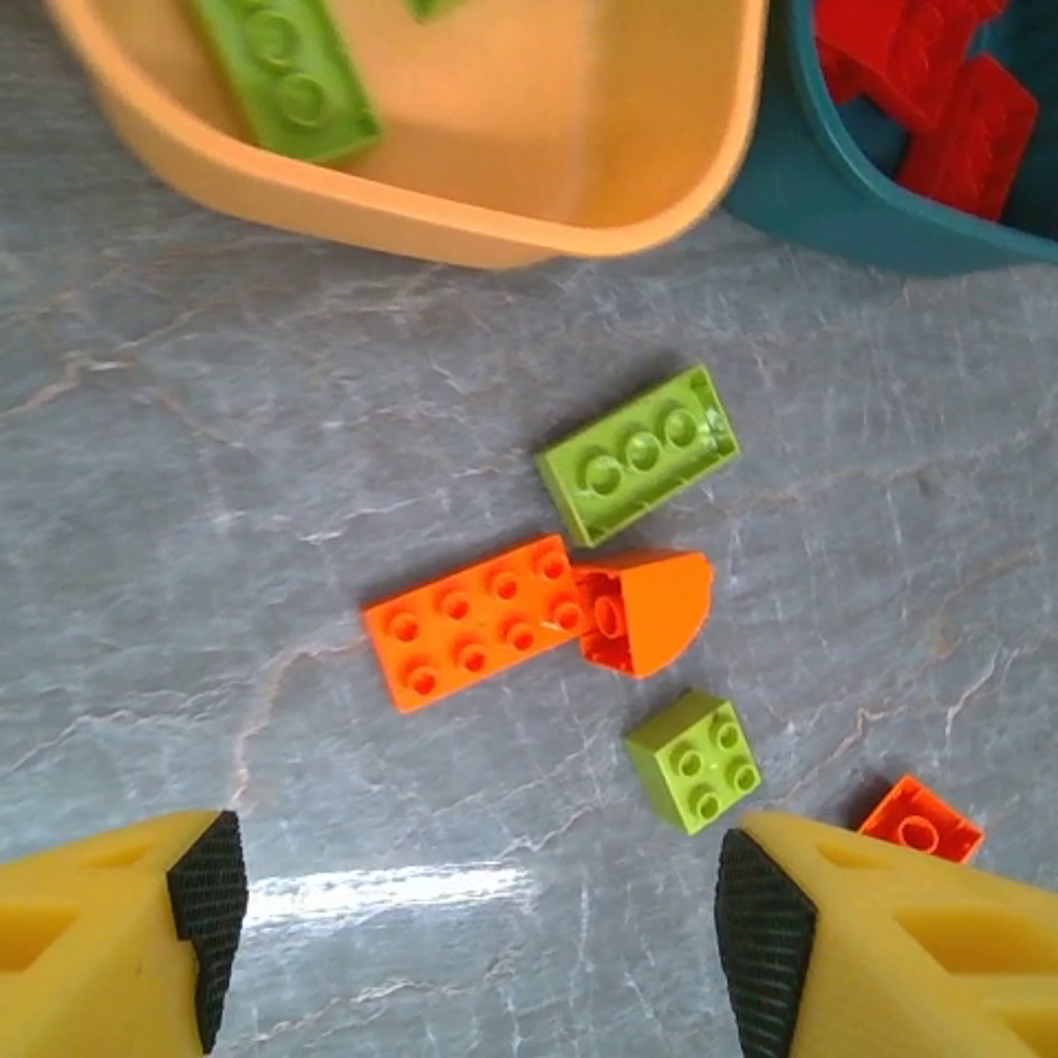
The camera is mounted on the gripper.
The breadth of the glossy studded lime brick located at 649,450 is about 1.3 inches.
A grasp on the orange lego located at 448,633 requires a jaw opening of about 1.2 inches.
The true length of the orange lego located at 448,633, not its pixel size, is 2.4 inches.
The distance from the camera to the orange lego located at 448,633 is 9.7 inches.
